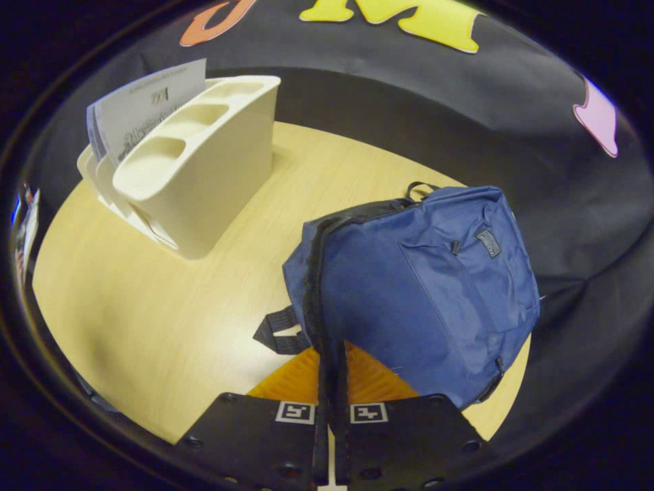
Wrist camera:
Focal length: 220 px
The wooden table at (171, 320) appears at a camera distance of nine inches.
Comparing the blue schoolbag at (423, 287) and the bookshelf at (205, 170), the smaller distance from the camera belongs to the bookshelf.
In this photo, of point (177, 179) and point (396, 232), the one closer to the camera is point (177, 179).
